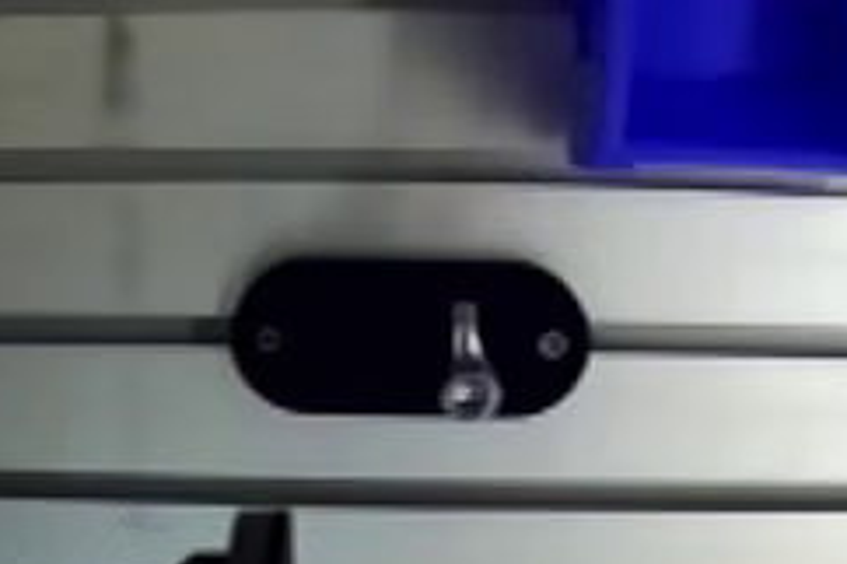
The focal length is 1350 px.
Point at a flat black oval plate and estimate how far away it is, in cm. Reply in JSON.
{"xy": [327, 341], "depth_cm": 38.5}
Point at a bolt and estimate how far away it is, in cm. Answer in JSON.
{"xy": [463, 359], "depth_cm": 37.2}
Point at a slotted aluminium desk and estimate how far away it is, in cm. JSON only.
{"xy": [141, 64], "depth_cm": 38.1}
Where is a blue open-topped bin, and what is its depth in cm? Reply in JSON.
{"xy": [768, 117], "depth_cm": 36.2}
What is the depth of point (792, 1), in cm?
37.2
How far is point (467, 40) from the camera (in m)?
0.38
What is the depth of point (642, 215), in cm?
39.1
